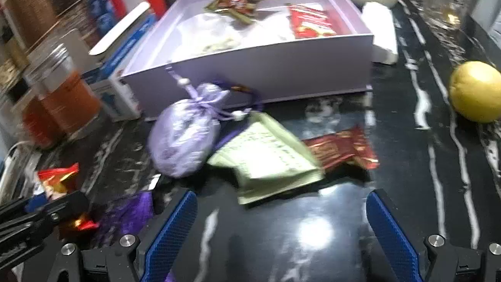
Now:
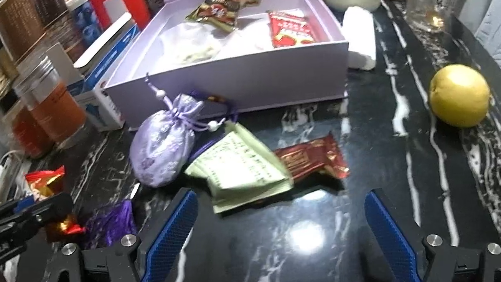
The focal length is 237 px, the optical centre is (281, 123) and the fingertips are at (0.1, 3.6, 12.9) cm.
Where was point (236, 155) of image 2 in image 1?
[263, 145]
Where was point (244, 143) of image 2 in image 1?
[271, 134]
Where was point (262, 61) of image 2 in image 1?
[286, 51]
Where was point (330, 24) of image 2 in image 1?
[353, 18]
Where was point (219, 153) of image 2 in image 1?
[245, 143]
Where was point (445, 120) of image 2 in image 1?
[465, 116]
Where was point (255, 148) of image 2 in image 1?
[283, 138]
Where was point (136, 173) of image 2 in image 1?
[156, 163]
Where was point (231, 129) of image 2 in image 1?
[257, 119]
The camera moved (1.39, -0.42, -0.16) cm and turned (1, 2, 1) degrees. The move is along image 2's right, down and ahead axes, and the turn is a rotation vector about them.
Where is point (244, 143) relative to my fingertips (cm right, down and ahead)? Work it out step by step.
In image 1: (271, 134)
Lens distortion: small
Corrected for the turn = (271, 134) rotated by (-1, -2, -1) degrees = (263, 138)
Disparity in x = 263 − 244 = 19 px
Pixels from centre = 263 − 281 = -18 px
Depth = (focal length × move right − pixels from centre × move ahead) ÷ disparity = (237 × 1.39 − (-18) × (-0.16)) ÷ 19 = (329.43 − 2.88) ÷ 19 = 326.55 ÷ 19 = 17.2 cm
Right of the camera = (x − centre x) × depth ÷ focal length = (244 − 281) × 17.2 ÷ 237 = -2.7 cm
Down from the camera = (y − centre y) × depth ÷ focal length = (143 − 123) × 17.2 ÷ 237 = 1.5 cm
Offset = (right, down, depth) − fingertips = (-2.7, 1.5, 17.2) − (0.1, 3.6, 12.9) = (-2.8, -2.1, 4.3) cm
Between the fingers? no
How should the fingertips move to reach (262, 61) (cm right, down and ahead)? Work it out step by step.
In image 1: (286, 51)
Lens distortion: too large to triangulate
Depth by eye ≈ 17.6 cm
Right of the camera ≈ -1.5 cm
Down from the camera ≈ -4.8 cm
Offset = (right, down, depth) − fingertips = (-1.5, -4.8, 17.6) − (0.1, 3.6, 12.9) = (-1.6, -8.4, 4.7) cm
Between the fingers? no
